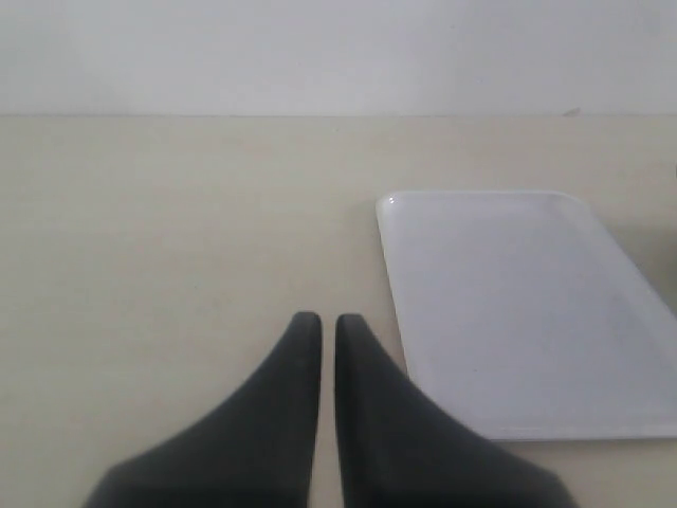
depth margin the spot at (634,160) over the spot at (388,292) ... 19 centimetres
which nearer the spot at (407,273) vs the spot at (486,373) ... the spot at (486,373)
larger camera distance the spot at (202,313) or the spot at (627,424) ... the spot at (202,313)
range the spot at (202,313) to the spot at (634,160) ... 50 centimetres
the spot at (58,336) range from camera ... 35 centimetres
measured distance the spot at (58,336) to the spot at (388,292) ... 23 centimetres
Distance (the spot at (407,273), the spot at (486,373)) ... 10 centimetres
